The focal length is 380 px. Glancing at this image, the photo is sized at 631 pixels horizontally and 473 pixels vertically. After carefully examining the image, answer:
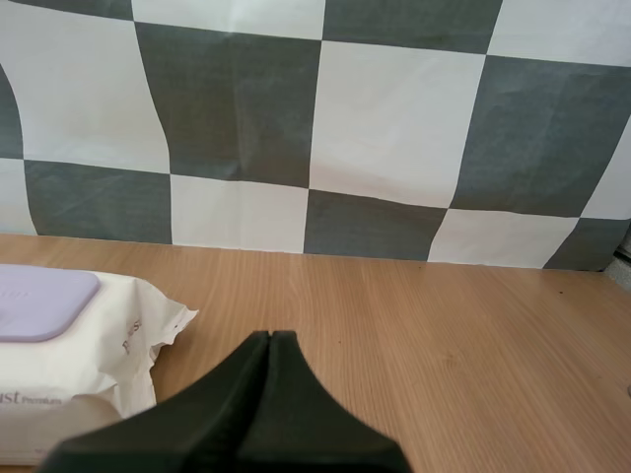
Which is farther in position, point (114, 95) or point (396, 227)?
point (396, 227)

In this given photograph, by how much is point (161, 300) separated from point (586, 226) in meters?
0.47

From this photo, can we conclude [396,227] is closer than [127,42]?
No

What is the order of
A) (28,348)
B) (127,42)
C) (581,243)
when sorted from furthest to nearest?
(581,243) → (127,42) → (28,348)

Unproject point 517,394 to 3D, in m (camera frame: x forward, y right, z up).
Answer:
(0.302, 0.159, -0.123)

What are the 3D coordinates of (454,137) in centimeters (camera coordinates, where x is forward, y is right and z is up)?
(38.9, 13.9, 10.5)

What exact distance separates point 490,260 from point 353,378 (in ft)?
0.91

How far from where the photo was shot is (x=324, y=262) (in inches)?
17.89

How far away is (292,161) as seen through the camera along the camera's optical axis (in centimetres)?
40.3

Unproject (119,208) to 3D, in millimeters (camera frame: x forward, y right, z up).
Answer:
(436, -227, 37)

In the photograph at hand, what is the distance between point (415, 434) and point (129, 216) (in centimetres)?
37.2

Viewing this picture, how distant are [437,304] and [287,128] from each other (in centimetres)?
23.8

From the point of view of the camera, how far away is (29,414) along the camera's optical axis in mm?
193

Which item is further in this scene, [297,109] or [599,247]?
[599,247]

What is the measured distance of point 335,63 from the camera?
34.2 cm

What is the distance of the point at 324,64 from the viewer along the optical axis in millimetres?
342

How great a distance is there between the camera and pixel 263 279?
1.341ft

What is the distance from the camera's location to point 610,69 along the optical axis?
0.36 metres

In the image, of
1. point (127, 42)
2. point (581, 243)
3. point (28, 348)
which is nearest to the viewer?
point (28, 348)

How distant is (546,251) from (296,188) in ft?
1.06

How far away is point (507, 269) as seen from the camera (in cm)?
48.4

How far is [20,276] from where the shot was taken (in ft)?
0.81

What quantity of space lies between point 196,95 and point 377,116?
0.17m
